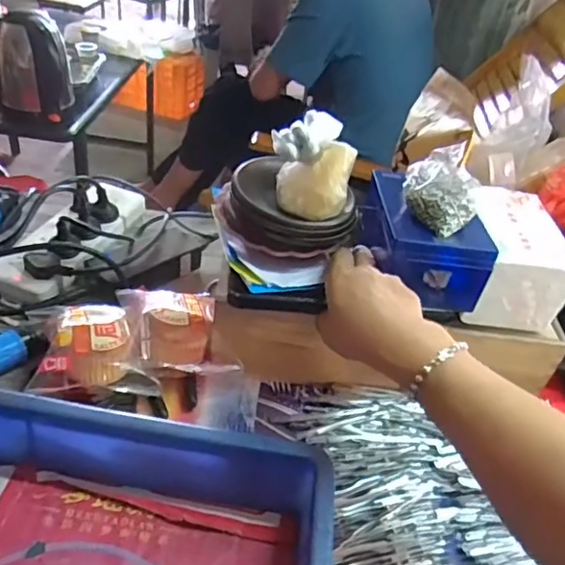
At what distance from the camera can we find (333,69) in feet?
4.404

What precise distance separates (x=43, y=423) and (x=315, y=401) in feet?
0.822

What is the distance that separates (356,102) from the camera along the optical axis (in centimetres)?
134.6

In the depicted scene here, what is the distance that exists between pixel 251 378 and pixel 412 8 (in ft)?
3.830

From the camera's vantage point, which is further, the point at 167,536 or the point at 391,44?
the point at 391,44

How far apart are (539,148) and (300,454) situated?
33.47 inches

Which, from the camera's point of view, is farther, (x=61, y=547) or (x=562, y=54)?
(x=562, y=54)

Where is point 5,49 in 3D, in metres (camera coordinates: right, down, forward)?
(-0.599, -0.503, 1.218)

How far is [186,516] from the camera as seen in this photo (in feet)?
1.459

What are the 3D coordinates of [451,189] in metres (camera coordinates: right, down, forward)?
(0.145, -0.079, 0.483)

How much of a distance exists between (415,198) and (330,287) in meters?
0.112

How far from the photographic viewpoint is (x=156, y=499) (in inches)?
17.84

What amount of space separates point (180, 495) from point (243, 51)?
2253 mm

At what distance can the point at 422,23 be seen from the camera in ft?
4.622

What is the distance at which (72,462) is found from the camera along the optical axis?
1.479 ft

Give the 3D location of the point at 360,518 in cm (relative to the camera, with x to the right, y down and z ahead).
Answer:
(6.2, 18.7, 44.8)

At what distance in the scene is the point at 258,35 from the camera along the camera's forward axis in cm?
233.0

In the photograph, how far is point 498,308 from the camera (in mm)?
519

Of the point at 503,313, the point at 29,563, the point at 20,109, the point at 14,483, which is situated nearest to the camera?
the point at 29,563

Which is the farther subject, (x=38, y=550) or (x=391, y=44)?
(x=391, y=44)

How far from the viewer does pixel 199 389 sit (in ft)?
1.815

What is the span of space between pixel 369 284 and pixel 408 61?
1.123 metres

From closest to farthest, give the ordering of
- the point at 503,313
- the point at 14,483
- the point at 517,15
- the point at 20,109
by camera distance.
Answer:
the point at 14,483 < the point at 503,313 < the point at 20,109 < the point at 517,15
